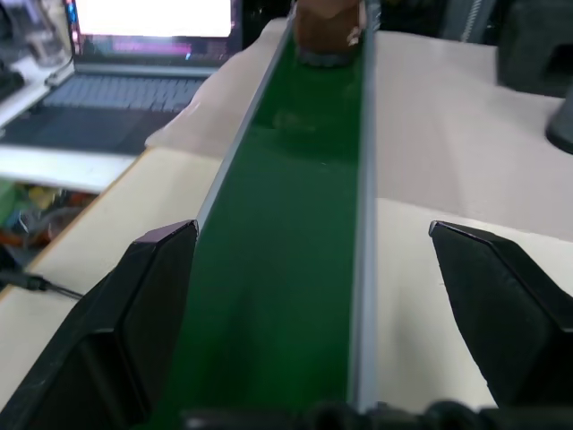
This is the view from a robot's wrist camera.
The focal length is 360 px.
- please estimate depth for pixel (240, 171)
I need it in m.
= 0.210
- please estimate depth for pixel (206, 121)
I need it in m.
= 0.383
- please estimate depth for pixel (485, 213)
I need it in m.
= 0.279
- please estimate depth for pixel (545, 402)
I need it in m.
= 0.064
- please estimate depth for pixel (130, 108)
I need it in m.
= 0.540
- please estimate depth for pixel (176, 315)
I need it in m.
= 0.083
